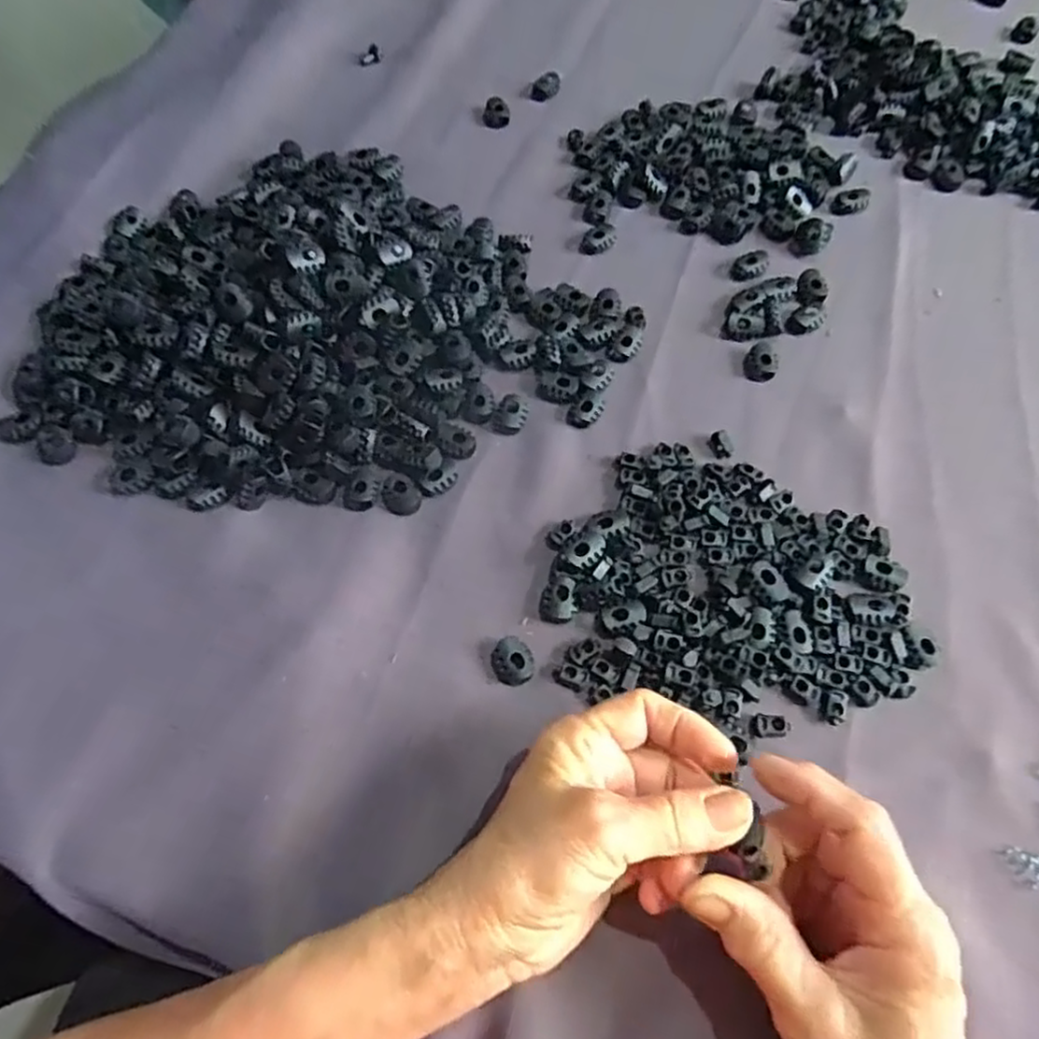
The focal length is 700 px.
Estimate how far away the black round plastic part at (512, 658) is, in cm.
32.6
